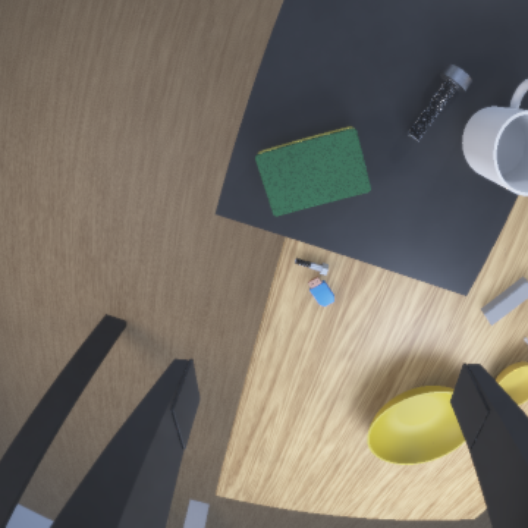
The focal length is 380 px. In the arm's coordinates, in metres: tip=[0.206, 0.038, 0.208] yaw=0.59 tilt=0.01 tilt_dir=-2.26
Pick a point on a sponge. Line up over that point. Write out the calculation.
Sponge: pixel (313, 170)
Going straight down, the gripper lands at: (317, 184)
Gap right in the picture ≈ -0.004 m
Gap up in the picture ≈ 0.014 m
Picture right, in the arm's axes = (cos(yaw), sin(yaw)) = (cos(0.59), sin(0.59)) = (0.831, 0.556)
Picture up, in the arm's axes = (-sin(yaw), cos(yaw)) = (-0.556, 0.831)
Move = gap right × picture right + gap up × picture up = -0.004 × (0.831, 0.556) + 0.014 × (-0.556, 0.831) = (-0.011, 0.009) m
New position = tip + move = (0.206, 0.038) + (-0.011, 0.009) = (0.195, 0.047) m
Distance to move = √((-0.011)² + 0.009²) = 0.014 m
Lined up to begin with (within 0.02 m)? 0.014 < 0.02, so yes
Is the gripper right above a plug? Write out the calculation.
Plug: pixel (321, 291)
Going straight down, the gripper lands at: (317, 184)
Gap right in the picture ≈ 0.012 m
Gap up in the picture ≈ -0.130 m
Picture right, in the arm's axes = (cos(yaw), sin(yaw)) = (cos(0.59), sin(0.59)) = (0.831, 0.556)
Picture up, in the arm's axes = (-sin(yaw), cos(yaw)) = (-0.556, 0.831)
Move = gap right × picture right + gap up × picture up = 0.012 × (0.831, 0.556) + (-0.130) × (-0.556, 0.831) = (0.082, -0.101) m
New position = tip + move = (0.206, 0.038) + (0.082, -0.101) = (0.288, -0.063) m
Distance to move = √(0.082² + (-0.101)²) = 0.130 m
Lined up (within 0.02 m)? 0.130 ≥ 0.02, so no
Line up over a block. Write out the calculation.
Block: pixel (508, 301)
Going straight down, the gripper lands at: (317, 184)
Gap right in the picture ≈ 0.252 m
Gap up in the picture ≈ -0.135 m
Picture right, in the arm's axes = (cos(yaw), sin(yaw)) = (cos(0.59), sin(0.59)) = (0.831, 0.556)
Picture up, in the arm's axes = (-sin(yaw), cos(yaw)) = (-0.556, 0.831)
Move = gap right × picture right + gap up × picture up = 0.252 × (0.831, 0.556) + (-0.135) × (-0.556, 0.831) = (0.284, 0.028) m
New position = tip + move = (0.206, 0.038) + (0.284, 0.028) = (0.490, 0.066) m
Distance to move = √(0.284² + 0.028²) = 0.285 m
Lined up to begin with (within 0.02 m)? 0.285 ≥ 0.02, so no
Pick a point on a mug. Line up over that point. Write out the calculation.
Mug: pixel (518, 145)
Going straight down, the gripper lands at: (317, 184)
Gap right in the picture ≈ 0.222 m
Gap up in the picture ≈ 0.057 m
Picture right, in the arm's axes = (cos(yaw), sin(yaw)) = (cos(0.59), sin(0.59)) = (0.831, 0.556)
Picture up, in the arm's axes = (-sin(yaw), cos(yaw)) = (-0.556, 0.831)
Move = gap right × picture right + gap up × picture up = 0.222 × (0.831, 0.556) + 0.057 × (-0.556, 0.831) = (0.153, 0.171) m
New position = tip + move = (0.206, 0.038) + (0.153, 0.171) = (0.359, 0.209) m
Distance to move = √(0.153² + 0.171²) = 0.229 m
Lined up to begin with (within 0.02 m)? 0.229 ≥ 0.02, so no
